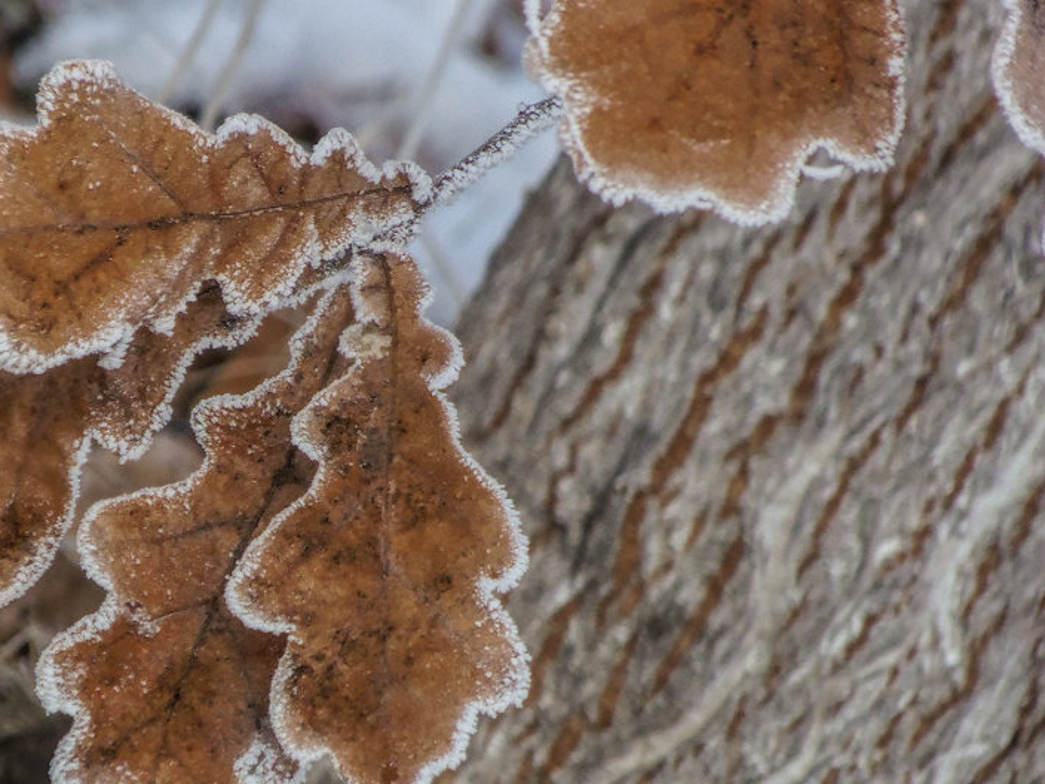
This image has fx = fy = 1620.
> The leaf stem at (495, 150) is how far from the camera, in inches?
8.9
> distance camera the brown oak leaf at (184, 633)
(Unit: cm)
24.2
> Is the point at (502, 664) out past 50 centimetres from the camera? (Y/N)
N
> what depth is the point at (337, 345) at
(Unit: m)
0.239
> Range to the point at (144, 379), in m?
0.240
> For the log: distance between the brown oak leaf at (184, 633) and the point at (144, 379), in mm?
38
